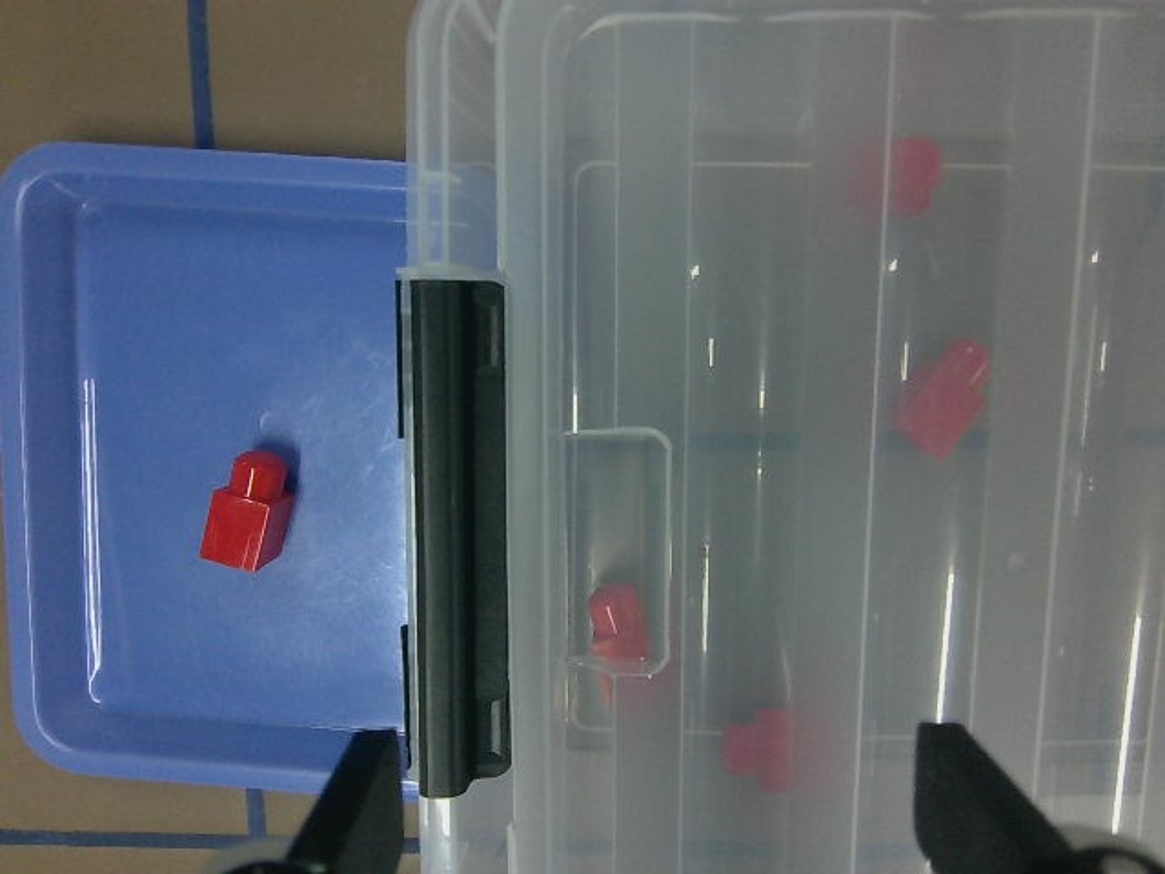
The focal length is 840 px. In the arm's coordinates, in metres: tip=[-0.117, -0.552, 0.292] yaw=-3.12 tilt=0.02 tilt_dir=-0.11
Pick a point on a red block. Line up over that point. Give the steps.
Red block: at (248, 518)
Going straight down, the gripper lands at: (628, 489)
Offset right in the picture ~ -0.193 m
Offset up in the picture ~ -0.007 m
Picture right, in the arm's axes = (cos(yaw), sin(yaw)) = (cos(-3.12), sin(-3.12)) = (-1.000, -0.022)
Picture up, in the arm's axes = (-sin(yaw), cos(yaw)) = (0.022, -1.000)
Move = offset right * picture right + offset up * picture up = -0.193 * (-1.000, -0.022) + (-0.007) * (0.022, -1.000) = (0.193, 0.011) m
Target = tip + move = (-0.117, -0.552) + (0.193, 0.011) = (0.076, -0.541) m
Distance to move = sqrt(0.193**2 + 0.011**2) = 0.193 m
Lined up before the move (within 0.02 m)? 0.193 >= 0.02, so no
